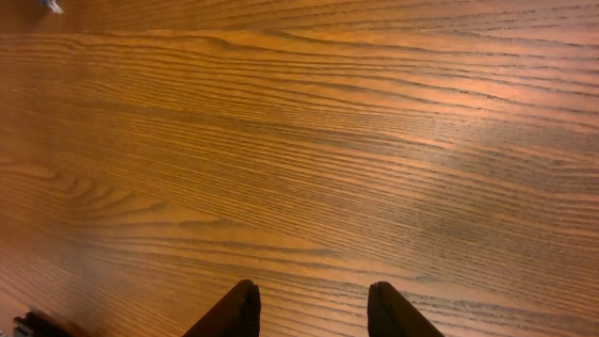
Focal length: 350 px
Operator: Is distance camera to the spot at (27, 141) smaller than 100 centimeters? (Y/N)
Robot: Y
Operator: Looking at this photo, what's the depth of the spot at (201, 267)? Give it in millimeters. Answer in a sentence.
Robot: The spot at (201, 267) lies at roughly 331 millimeters from the camera.
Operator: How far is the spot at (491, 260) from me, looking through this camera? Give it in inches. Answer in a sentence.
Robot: The distance from the camera to the spot at (491, 260) is 8.5 inches.
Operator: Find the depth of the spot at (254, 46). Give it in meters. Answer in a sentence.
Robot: The estimated depth of the spot at (254, 46) from the camera is 0.286 meters.
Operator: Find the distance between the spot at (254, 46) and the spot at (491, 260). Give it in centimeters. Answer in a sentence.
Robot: The vector from the spot at (254, 46) to the spot at (491, 260) has a length of 23.7 centimeters.
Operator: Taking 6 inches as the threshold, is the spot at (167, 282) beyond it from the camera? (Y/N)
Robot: Y
